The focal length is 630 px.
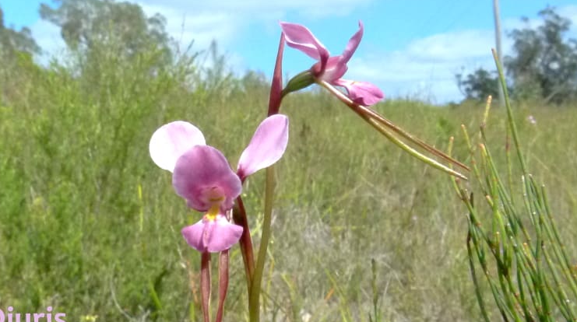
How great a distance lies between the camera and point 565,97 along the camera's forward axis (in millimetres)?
19398

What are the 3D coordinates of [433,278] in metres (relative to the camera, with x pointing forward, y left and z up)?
(2.27, -0.52, -0.42)

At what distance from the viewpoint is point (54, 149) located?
7.20 feet

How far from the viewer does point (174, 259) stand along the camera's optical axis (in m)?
2.03

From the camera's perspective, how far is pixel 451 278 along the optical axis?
7.32 ft

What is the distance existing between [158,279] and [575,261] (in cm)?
146

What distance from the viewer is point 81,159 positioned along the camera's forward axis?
2212 mm

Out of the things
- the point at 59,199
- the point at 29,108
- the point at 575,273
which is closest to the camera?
the point at 575,273

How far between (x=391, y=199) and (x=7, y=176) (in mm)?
1871

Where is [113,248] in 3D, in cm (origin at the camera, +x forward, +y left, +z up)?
(201, 57, -28)

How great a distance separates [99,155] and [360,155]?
1.97 meters

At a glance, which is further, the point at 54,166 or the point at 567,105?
the point at 567,105

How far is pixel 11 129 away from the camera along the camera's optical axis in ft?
7.75

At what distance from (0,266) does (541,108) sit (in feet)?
25.7

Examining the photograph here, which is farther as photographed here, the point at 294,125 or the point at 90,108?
the point at 294,125

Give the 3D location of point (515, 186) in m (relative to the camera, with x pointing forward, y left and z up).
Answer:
(3.29, -1.15, -0.13)

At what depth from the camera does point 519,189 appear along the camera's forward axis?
10.2 feet

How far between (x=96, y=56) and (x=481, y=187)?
2.41 meters

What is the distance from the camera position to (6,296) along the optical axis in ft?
5.44

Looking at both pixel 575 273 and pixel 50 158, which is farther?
pixel 50 158

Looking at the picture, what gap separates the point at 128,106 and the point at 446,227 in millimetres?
1384

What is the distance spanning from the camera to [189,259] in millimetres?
1962

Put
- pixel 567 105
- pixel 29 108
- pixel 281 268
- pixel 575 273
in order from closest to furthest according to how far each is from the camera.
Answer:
pixel 575 273 → pixel 281 268 → pixel 29 108 → pixel 567 105
